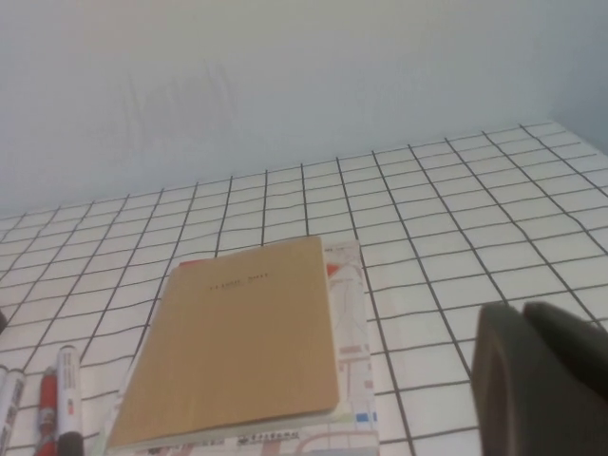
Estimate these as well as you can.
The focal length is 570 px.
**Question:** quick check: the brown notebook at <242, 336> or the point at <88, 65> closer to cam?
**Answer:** The brown notebook at <242, 336> is nearer the lens.

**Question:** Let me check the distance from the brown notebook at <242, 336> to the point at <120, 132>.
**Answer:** About 433 millimetres.

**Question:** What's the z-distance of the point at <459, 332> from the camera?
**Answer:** 413 millimetres or so.

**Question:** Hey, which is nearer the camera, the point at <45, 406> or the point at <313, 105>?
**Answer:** The point at <45, 406>, it seems.

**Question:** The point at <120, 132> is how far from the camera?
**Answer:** 743 millimetres from the camera.

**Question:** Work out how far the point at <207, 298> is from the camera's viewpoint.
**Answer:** The point at <207, 298> sits about 466 millimetres away.

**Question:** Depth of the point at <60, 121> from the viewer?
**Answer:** Roughly 732 millimetres.

